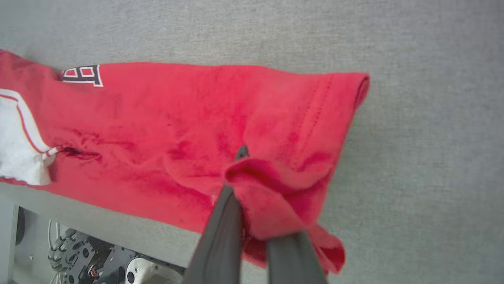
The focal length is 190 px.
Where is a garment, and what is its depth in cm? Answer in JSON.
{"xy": [146, 127], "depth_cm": 17.8}
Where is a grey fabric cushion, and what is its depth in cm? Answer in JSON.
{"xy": [414, 212], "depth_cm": 12.3}
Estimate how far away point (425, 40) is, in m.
0.125
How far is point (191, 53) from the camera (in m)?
0.171
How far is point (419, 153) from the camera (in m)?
0.124
